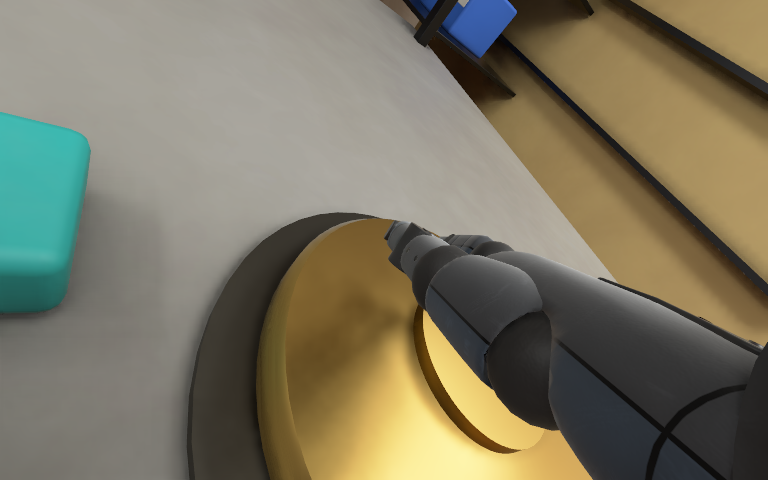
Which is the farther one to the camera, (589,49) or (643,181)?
(589,49)

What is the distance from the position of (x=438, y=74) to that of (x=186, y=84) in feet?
3.06

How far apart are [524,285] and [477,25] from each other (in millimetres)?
1528

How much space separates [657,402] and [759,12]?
63.85 inches

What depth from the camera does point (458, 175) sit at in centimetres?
56.7

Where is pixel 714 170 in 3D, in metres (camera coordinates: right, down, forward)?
(1.027, -0.216, 1.045)

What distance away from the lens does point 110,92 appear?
0.23 meters

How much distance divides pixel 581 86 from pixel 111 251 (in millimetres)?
1653

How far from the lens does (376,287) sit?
0.21 metres

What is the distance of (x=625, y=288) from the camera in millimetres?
74

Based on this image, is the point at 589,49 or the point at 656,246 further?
the point at 589,49

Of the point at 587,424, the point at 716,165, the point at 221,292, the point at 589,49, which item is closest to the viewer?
the point at 587,424

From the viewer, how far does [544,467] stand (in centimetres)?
19.7

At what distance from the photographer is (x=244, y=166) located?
0.27 metres

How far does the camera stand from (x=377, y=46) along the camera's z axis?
31.51 inches

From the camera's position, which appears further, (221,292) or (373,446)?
(221,292)

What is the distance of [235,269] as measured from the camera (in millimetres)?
205

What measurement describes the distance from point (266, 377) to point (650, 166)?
4.746 ft

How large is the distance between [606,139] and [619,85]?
0.747 feet

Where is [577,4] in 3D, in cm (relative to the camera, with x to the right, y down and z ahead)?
(79.8, -97.1, 138.7)

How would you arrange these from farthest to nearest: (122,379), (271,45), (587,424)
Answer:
(271,45), (122,379), (587,424)

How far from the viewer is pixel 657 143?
1.16m

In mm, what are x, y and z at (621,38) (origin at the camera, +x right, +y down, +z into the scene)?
(906, -768, 1282)
